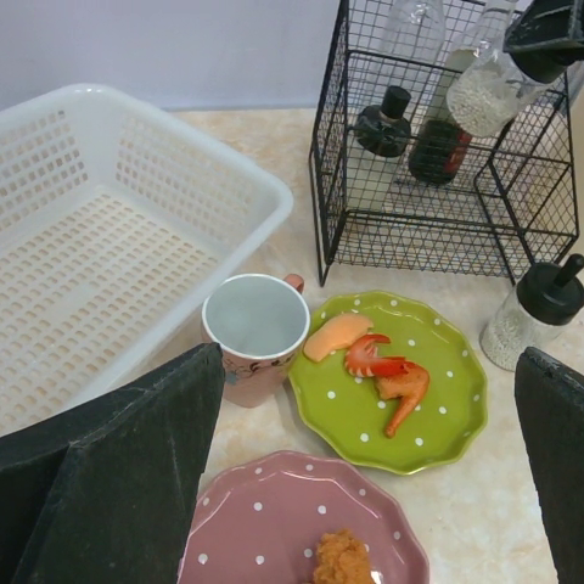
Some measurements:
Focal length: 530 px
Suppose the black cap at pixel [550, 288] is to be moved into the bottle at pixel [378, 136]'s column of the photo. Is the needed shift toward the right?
No.

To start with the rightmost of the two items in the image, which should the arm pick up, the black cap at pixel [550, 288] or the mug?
The black cap.

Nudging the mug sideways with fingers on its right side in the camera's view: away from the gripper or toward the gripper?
Away from the gripper.

